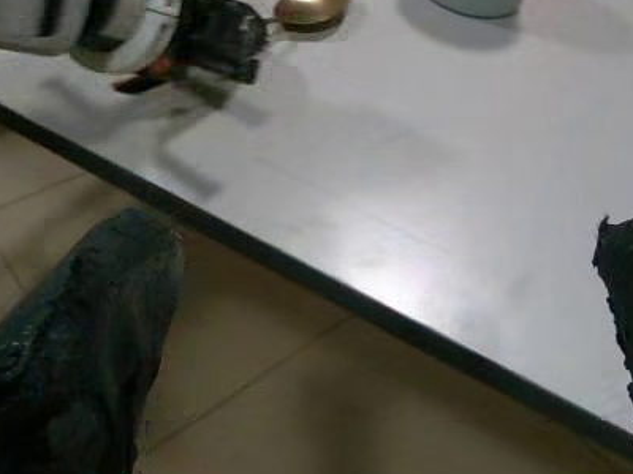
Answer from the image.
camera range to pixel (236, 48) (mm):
313
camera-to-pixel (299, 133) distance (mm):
325
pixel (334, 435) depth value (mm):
899
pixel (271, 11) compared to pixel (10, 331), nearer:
pixel (10, 331)
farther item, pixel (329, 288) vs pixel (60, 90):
pixel (60, 90)
